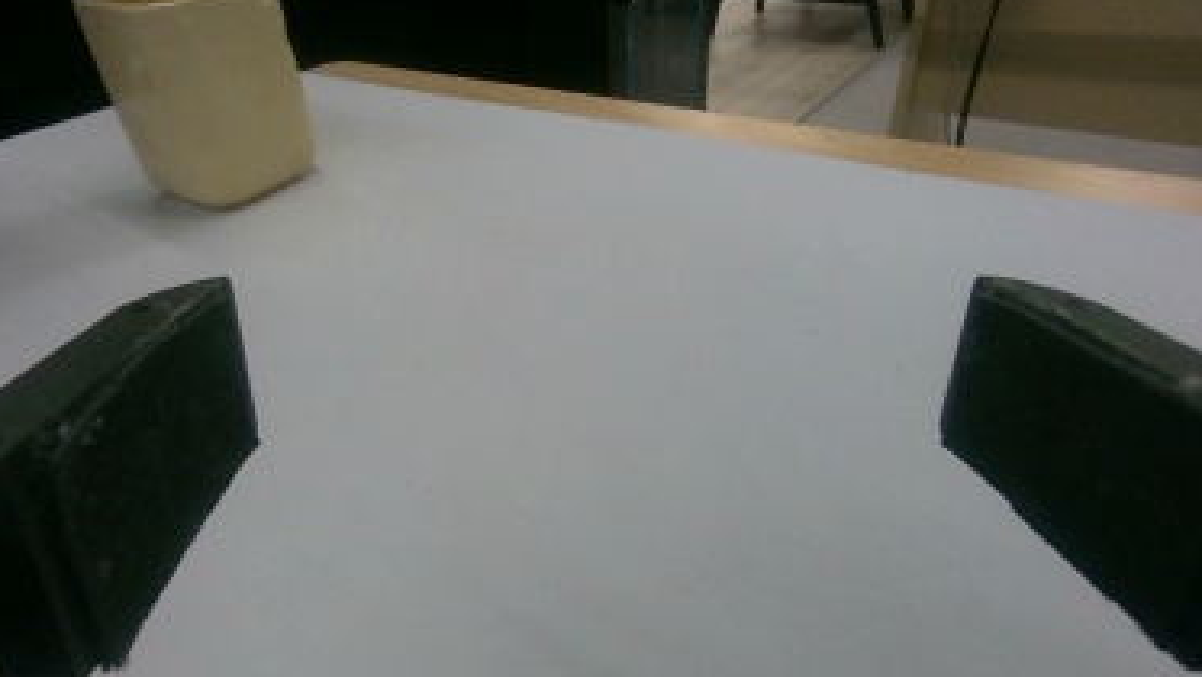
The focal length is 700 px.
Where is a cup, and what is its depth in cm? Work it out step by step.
Location: (185, 33)
Endpoints: (119, 111), (293, 64)
Span in pixels = √((293 - 119)² + (111 - 64)²) = 180 px
Real span ≈ 9.7 cm
Depth = focal length × real span / span in pixels = 700 × 9.7 / 180 = 37.7 cm
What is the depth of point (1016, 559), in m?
0.178
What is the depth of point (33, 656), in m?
0.060
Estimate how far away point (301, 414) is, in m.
0.250
